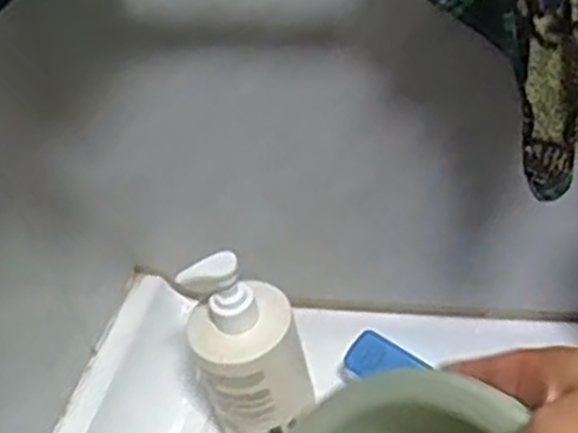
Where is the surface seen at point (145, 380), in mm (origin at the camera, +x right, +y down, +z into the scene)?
(-115, 134, 728)

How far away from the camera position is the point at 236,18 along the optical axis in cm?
58.7

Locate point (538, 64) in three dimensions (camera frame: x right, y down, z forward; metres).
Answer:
(0.128, -0.078, 0.432)

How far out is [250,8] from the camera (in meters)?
0.575

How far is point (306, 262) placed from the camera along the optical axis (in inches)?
29.37

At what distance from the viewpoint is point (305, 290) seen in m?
0.763

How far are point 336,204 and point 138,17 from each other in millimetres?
213

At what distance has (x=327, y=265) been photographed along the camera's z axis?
0.743 meters

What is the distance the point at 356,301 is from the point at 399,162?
15.8 cm

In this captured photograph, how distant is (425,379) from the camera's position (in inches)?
16.07

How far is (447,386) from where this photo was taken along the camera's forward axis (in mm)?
392

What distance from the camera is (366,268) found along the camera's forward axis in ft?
2.399

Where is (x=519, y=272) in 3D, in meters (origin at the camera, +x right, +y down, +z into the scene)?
(0.184, 0.045, 0.675)

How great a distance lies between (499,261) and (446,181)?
0.278 ft

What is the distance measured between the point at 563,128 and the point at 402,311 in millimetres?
318

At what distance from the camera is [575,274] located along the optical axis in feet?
2.161
